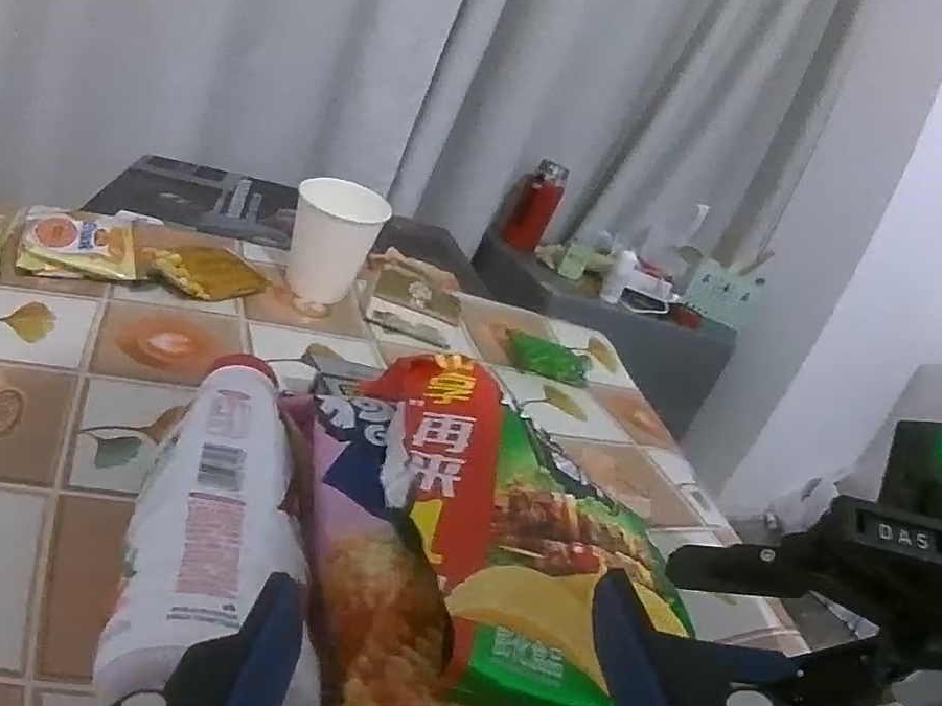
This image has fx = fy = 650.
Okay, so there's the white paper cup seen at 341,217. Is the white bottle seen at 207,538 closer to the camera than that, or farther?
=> closer
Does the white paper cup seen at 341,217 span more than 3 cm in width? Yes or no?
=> Yes.
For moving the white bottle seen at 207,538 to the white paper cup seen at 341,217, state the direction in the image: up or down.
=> up
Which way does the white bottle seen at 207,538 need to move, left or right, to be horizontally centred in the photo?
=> right
